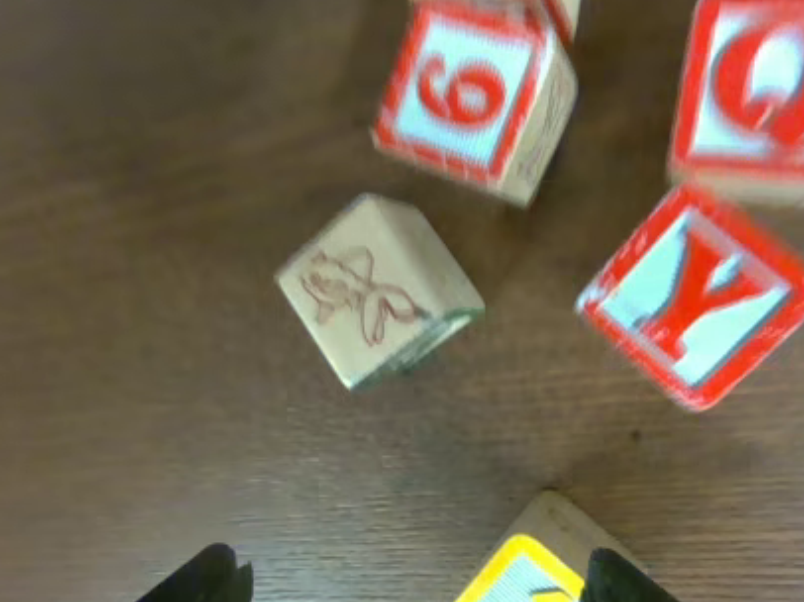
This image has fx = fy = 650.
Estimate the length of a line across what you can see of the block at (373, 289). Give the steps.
Real span: about 4.0 cm
Edge pixels: (312, 333), (440, 242)
Span in pixels = sqrt((440 - 312)^2 + (333 - 242)^2) = 157 px
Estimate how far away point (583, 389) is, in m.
0.16
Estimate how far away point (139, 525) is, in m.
0.22
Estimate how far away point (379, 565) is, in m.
0.18
